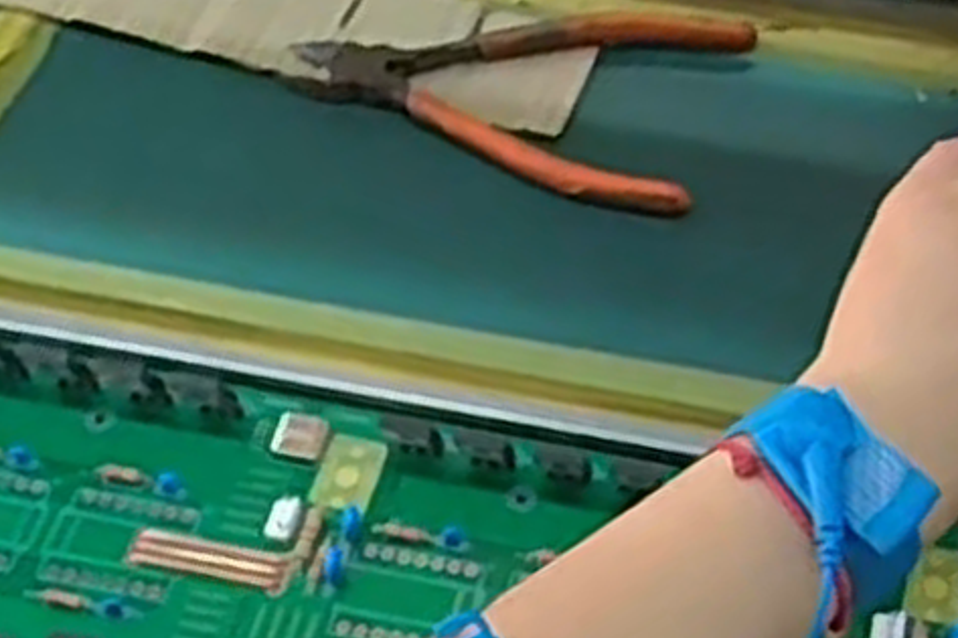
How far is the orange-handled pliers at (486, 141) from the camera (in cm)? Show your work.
Opposite edges: (282, 76), (756, 29)
Real span across the line of sight ≈ 16.6 cm
Apparent span = √((756 - 282)² + (76 - 29)²) = 476 px
Focal length ≈ 1570 px
Distance from the camera = focal length · real span / apparent span = 1570 · 16.6 / 476 = 54.8 cm
